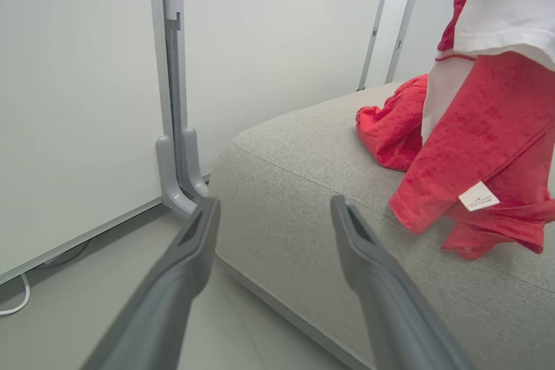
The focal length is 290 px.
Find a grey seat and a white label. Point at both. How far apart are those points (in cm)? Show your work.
Grey seat: pixel (521, 302), depth: about 27.6 cm
White label: pixel (478, 199), depth: about 27.3 cm
Gap in the image plane: about 11.2 cm
Depth gap = 27.6 - 27.3 = 0.3 cm
Distance = sqrt(gap in the image plane^2 + depth gap^2) = sqrt(11.2^2 + 0.3^2) = 11.2 cm
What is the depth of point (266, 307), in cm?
61.2
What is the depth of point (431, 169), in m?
0.300
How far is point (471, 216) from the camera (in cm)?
28.6
